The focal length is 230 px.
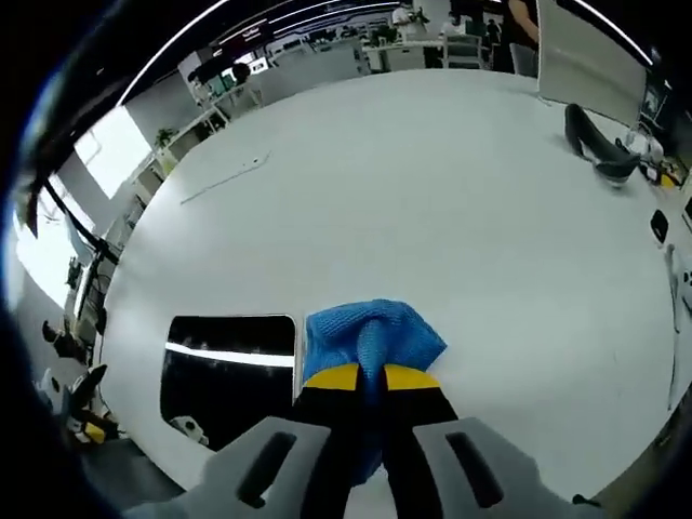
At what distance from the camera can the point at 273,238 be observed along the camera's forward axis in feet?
0.90

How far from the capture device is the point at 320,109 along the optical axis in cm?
52.3

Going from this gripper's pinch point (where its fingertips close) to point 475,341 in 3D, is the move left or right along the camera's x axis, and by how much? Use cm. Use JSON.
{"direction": "right", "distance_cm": 8.4}

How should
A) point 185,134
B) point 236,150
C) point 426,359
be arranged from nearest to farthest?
point 426,359 < point 236,150 < point 185,134

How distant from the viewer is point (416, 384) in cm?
8.5

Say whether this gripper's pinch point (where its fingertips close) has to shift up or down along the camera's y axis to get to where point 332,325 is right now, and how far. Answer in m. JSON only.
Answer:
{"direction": "up", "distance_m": 0.024}

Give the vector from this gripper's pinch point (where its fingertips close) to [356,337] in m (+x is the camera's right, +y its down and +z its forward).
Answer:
(-0.012, -0.017, -0.017)

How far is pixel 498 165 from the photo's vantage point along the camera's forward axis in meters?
0.26

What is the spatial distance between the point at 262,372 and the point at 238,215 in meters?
0.26

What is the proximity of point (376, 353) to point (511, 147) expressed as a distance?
376mm

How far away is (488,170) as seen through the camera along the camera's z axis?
0.836 feet

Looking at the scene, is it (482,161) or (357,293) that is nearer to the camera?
(357,293)

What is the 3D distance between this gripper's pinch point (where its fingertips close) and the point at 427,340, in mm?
31

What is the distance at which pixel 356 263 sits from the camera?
22.5 centimetres

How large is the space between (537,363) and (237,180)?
55.5cm

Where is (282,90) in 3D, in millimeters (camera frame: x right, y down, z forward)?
(-351, -803, 786)

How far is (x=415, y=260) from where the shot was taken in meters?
0.21

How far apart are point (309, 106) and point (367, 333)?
712mm

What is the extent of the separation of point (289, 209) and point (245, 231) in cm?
7.4

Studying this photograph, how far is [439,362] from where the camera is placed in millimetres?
159

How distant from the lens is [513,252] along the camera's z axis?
0.19 meters

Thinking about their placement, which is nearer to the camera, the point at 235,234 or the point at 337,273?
the point at 337,273

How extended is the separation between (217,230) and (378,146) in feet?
0.99

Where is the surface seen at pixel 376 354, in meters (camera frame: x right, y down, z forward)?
(0.009, 0.044, 0.102)

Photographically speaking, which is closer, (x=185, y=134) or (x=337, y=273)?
(x=337, y=273)

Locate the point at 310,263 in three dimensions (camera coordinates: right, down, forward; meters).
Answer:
(-0.050, 0.000, 0.239)

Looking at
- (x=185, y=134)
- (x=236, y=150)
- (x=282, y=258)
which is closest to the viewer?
(x=282, y=258)
